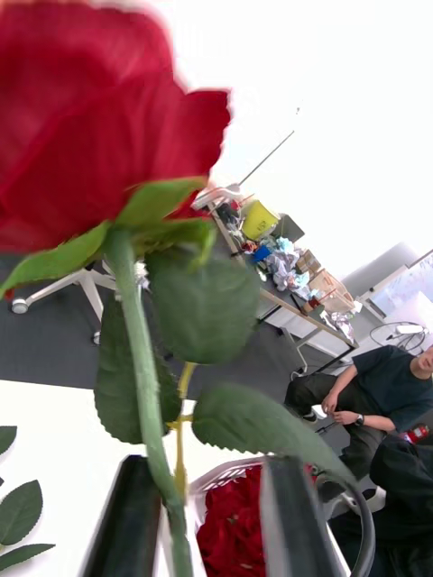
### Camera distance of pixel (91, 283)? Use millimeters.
about 1746 mm

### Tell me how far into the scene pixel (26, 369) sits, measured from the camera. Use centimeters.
about 136.2 cm

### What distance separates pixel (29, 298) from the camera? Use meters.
about 1.511 m

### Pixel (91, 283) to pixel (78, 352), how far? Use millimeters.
about 344 mm

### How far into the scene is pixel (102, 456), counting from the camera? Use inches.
about 20.3 in

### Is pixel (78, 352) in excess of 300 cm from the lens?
no

